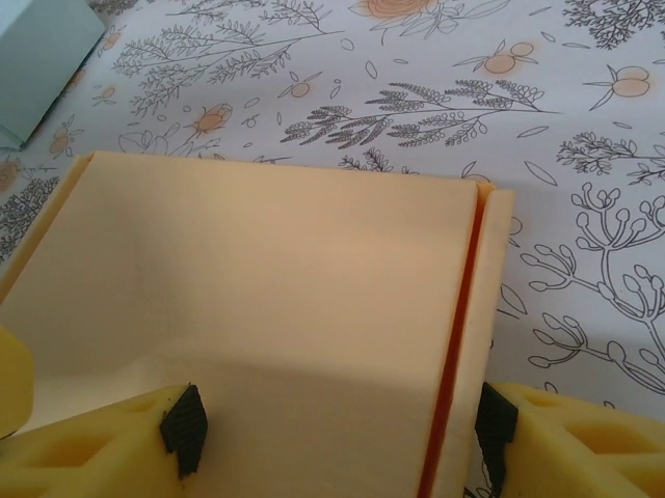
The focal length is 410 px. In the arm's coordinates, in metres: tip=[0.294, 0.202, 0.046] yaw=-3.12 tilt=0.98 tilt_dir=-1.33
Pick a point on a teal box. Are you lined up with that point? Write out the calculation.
Teal box: at (47, 35)
Spot straight below the gripper: (340, 403)
Error right in the picture ≈ -0.182 m
Error up in the picture ≈ 0.220 m
Picture right, in the arm's axes = (cos(yaw), sin(yaw)) = (cos(-3.12), sin(-3.12)) = (-1.000, -0.022)
Picture up, in the arm's axes = (-sin(yaw), cos(yaw)) = (0.022, -1.000)
Move = error right × picture right + error up × picture up = -0.182 × (-1.000, -0.022) + 0.220 × (0.022, -1.000) = (0.187, -0.216) m
Goal = tip + move = (0.294, 0.202) + (0.187, -0.216) = (0.481, -0.014) m
Length of the move = √(0.187² + (-0.216)²) = 0.286 m
Lined up (within 0.02 m)? 0.286 ≥ 0.02, so no
